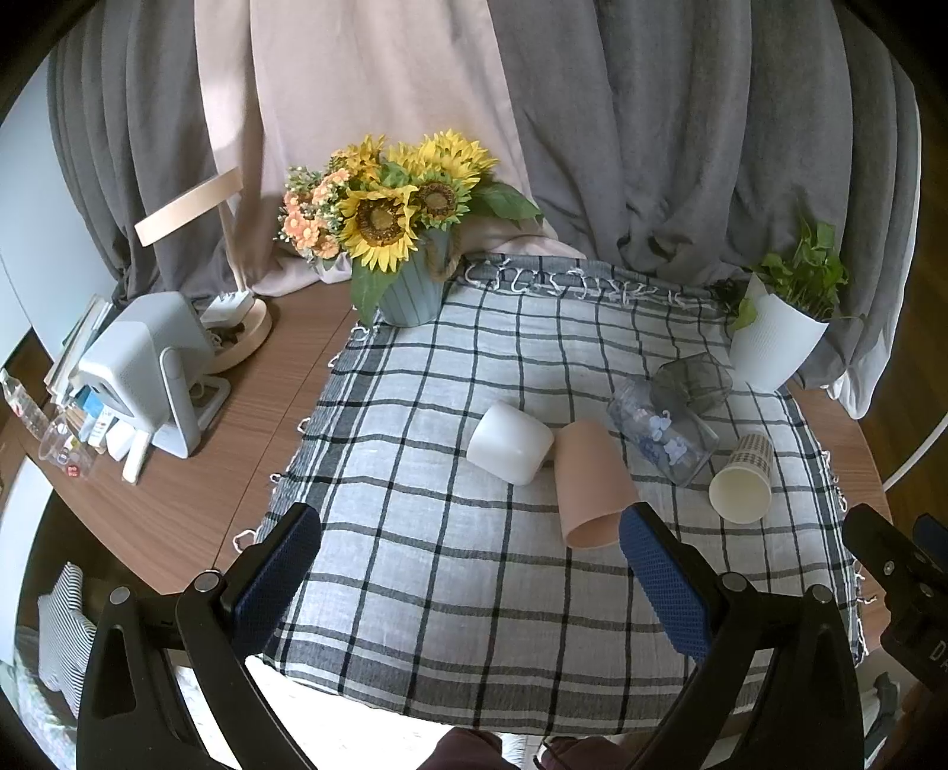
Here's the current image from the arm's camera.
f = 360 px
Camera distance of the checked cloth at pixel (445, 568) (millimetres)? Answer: Roughly 297 millimetres.
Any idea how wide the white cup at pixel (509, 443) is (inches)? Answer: 2.7 inches, roughly.
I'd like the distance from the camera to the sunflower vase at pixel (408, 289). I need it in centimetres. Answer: The sunflower vase at pixel (408, 289) sits about 46.2 centimetres away.
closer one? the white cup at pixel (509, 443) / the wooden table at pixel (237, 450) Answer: Looks like the white cup.
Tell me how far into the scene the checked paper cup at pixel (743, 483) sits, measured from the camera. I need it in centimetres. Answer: 28.0 centimetres or so.
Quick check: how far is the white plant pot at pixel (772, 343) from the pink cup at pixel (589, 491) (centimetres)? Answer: They're about 35.8 centimetres apart.
